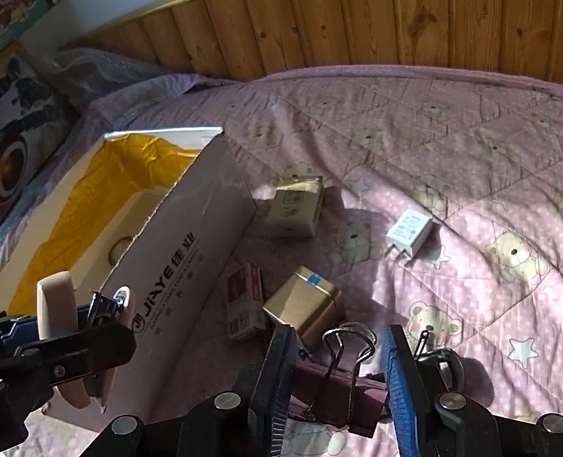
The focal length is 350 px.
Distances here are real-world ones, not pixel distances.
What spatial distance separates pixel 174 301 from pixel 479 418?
0.953 feet

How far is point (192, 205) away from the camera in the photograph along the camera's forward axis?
316 mm

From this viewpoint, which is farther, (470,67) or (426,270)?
(470,67)

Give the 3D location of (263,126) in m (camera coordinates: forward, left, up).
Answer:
(0.557, 0.033, 0.167)

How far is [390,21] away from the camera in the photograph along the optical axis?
0.507m

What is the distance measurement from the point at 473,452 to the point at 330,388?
0.062 metres

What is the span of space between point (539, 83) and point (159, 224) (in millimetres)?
618

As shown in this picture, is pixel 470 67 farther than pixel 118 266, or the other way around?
pixel 470 67

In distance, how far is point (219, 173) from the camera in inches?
13.63

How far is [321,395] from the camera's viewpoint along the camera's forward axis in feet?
0.362

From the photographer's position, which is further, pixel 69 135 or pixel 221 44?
pixel 69 135

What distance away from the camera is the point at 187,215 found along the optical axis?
12.27 inches

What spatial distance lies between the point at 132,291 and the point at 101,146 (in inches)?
10.97

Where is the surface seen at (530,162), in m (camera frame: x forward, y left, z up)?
(0.361, -0.318, 0.092)

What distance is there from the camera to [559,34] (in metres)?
0.373

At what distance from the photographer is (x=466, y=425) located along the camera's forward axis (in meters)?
0.063

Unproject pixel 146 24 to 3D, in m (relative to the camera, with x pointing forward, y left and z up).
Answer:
(0.670, 0.333, 0.473)

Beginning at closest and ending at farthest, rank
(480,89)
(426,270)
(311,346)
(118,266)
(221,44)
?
(118,266) < (311,346) < (426,270) < (480,89) < (221,44)

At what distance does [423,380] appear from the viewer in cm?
8.6

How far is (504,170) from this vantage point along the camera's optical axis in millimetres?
363

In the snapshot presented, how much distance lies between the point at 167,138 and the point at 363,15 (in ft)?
1.315

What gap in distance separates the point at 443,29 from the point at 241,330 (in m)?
0.558

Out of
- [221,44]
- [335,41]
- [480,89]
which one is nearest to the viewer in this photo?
[480,89]
